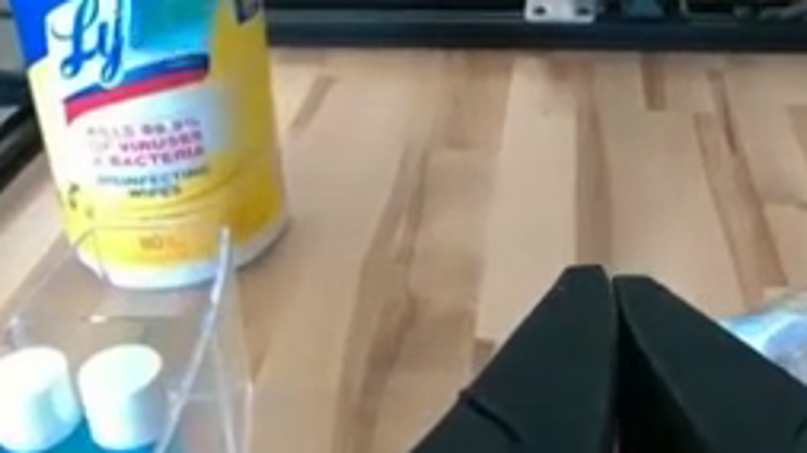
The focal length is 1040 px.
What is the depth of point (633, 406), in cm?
8.7
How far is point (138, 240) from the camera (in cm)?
47.3
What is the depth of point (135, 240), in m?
0.473
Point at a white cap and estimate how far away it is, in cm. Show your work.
Position in the image: (30, 390)
Edge pixels: (18, 353), (43, 452)
Size in the image = √((43 − 18)² + (452 − 353)²) = 102 px
Actual size ≈ 3.0 cm
Distance = focal length × actual size / size in the image = 1040 × 3.0 / 102 = 30.6 cm
